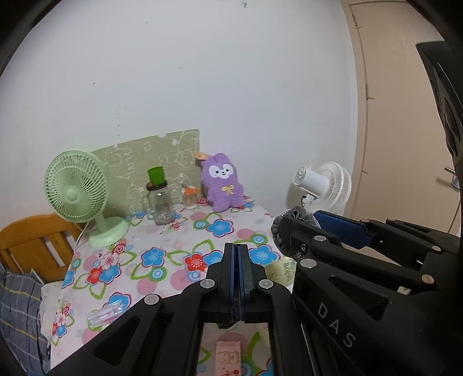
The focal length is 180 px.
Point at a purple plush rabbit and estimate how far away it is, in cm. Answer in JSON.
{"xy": [219, 176], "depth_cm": 61.9}
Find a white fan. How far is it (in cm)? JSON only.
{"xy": [327, 186], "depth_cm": 74.0}
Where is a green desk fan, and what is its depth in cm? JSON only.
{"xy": [84, 176], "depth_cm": 33.0}
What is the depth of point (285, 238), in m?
0.125
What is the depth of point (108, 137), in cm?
49.0
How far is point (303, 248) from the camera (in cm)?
10.2
